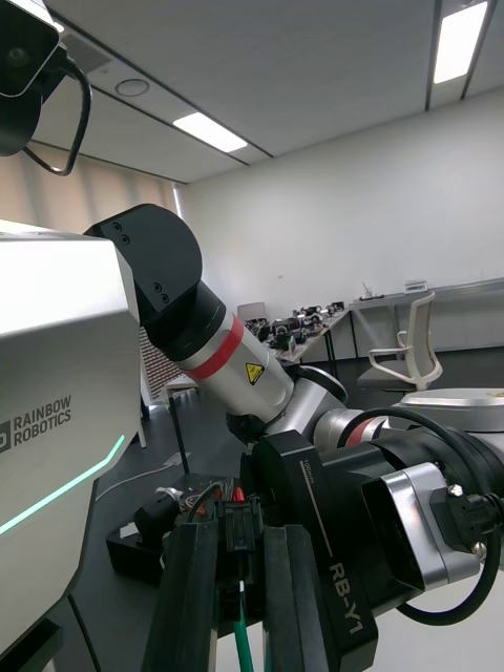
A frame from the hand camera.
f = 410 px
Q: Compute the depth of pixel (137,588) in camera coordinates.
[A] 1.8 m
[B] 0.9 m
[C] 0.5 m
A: A
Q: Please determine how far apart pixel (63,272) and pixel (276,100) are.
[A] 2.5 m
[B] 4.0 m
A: B
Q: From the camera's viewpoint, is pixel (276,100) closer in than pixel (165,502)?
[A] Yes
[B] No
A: B
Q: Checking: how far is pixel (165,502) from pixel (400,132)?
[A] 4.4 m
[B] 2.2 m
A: A
